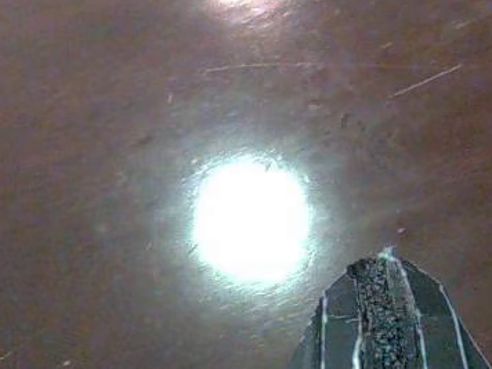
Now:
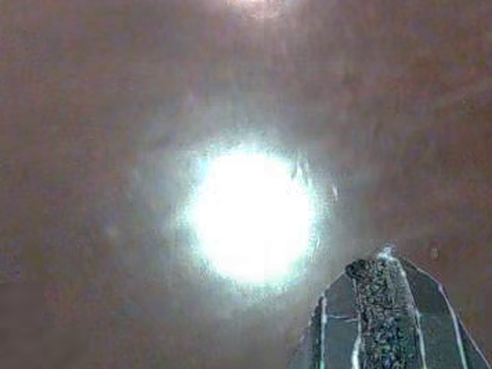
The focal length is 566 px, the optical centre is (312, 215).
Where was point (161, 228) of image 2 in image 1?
[145, 222]
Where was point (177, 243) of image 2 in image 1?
[160, 235]
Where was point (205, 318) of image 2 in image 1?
[188, 302]
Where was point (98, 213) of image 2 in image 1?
[86, 212]
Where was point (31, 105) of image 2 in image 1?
[20, 115]
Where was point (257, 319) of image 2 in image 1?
[237, 301]
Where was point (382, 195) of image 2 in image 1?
[350, 180]
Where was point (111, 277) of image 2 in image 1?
[100, 270]
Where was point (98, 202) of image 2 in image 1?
[86, 201]
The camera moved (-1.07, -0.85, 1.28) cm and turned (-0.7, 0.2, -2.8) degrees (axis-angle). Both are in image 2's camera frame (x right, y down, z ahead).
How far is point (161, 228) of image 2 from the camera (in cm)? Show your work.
Match in image 1: (145, 222)
Lens distortion: small
With the camera's turn undone = (145, 222) rotated by (0.7, -0.2, 2.8) degrees = (143, 207)
Disparity in y = 207 - 228 = -21 px
Pixels from centre = 207 - 215 = -8 px
Depth = (focal length * move down - pixels from centre * move ahead) / disparity = (566 * (-0.85) - (-8) * 1.28) / (-21) = (-481.1 - (-10.24)) / (-21) = -470.86 / (-21) = 22.4 cm
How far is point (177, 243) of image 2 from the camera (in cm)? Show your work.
Match in image 1: (160, 235)
Lens distortion: small
With the camera's turn undone = (160, 235) rotated by (0.7, -0.2, 2.8) degrees = (157, 221)
Disparity in y = 221 - 243 = -22 px
Pixels from centre = 221 - 215 = 6 px
Depth = (focal length * move down - pixels from centre * move ahead) / disparity = (566 * (-0.85) - 6 * 1.28) / (-22) = (-481.1 - 7.68) / (-22) = -488.78 / (-22) = 22.2 cm
